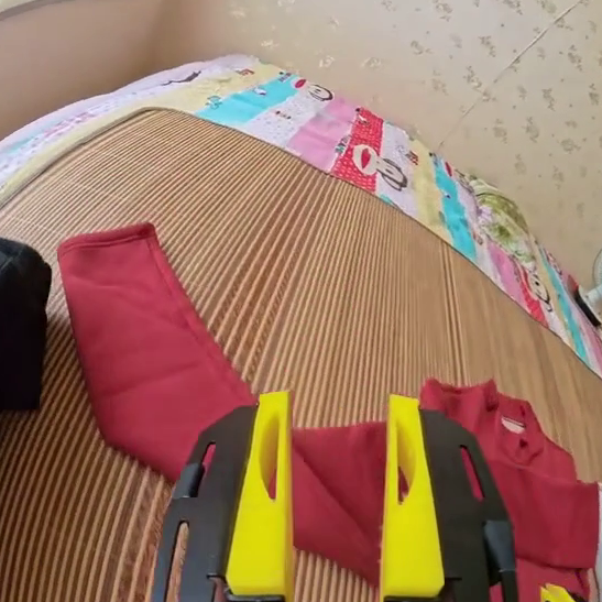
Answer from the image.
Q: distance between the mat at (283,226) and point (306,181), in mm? Roughly 184 mm
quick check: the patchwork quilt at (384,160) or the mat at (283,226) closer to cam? The mat
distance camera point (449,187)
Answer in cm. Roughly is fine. Roughly 107 cm
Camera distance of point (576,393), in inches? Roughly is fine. Roughly 25 in
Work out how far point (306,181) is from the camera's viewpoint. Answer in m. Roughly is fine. Roughly 0.64 m
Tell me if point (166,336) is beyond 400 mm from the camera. No
